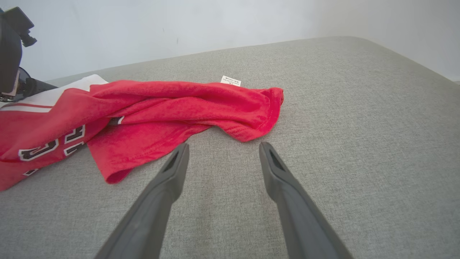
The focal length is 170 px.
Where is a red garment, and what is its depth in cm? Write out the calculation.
Location: (168, 110)
Opposite edges: (137, 81), (142, 163)
Span in pixels = √((142 - 137)² + (163 - 81)²) = 82 px
Actual span ≈ 8.5 cm
Distance = focal length × actual span / span in pixels = 170 × 8.5 / 82 = 17.6 cm
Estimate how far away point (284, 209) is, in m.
0.073
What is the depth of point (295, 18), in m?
0.527
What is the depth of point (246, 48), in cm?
38.0
